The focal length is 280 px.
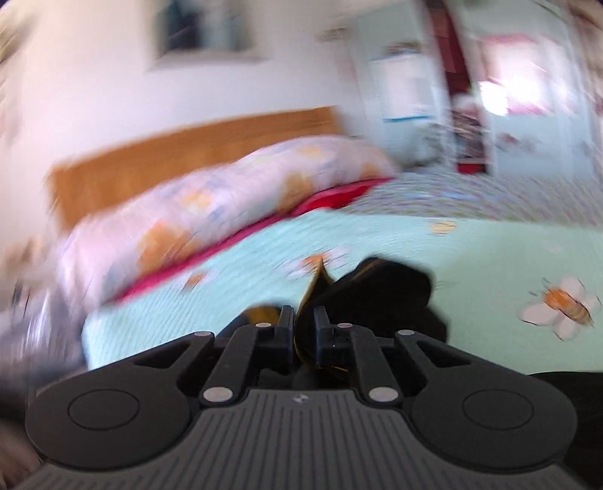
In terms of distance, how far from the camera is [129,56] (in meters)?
0.988

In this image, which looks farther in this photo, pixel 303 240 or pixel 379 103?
pixel 379 103

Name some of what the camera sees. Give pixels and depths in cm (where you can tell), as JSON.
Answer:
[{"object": "dark garment", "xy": [388, 290]}, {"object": "pillow", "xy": [211, 219], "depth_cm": 84.9}]

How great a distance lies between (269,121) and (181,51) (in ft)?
2.242

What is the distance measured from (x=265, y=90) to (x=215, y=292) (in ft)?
4.819

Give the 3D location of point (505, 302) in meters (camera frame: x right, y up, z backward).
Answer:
(0.342, -0.092, -0.378)

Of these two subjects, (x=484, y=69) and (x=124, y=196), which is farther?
(x=484, y=69)

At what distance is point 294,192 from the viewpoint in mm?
1082

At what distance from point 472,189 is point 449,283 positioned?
76.2 centimetres

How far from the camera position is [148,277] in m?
0.741

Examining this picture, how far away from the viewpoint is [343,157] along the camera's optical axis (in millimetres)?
1267

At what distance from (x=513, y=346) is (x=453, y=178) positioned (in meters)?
1.173

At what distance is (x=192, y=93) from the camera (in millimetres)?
1287

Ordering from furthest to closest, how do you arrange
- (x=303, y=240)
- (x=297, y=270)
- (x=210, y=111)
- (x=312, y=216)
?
(x=210, y=111) → (x=312, y=216) → (x=303, y=240) → (x=297, y=270)

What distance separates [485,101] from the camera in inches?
65.74

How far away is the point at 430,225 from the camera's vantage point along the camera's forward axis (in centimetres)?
76.3

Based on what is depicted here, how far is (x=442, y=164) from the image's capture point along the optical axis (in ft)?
7.222

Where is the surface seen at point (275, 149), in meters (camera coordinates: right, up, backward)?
(-0.117, 0.414, -1.137)
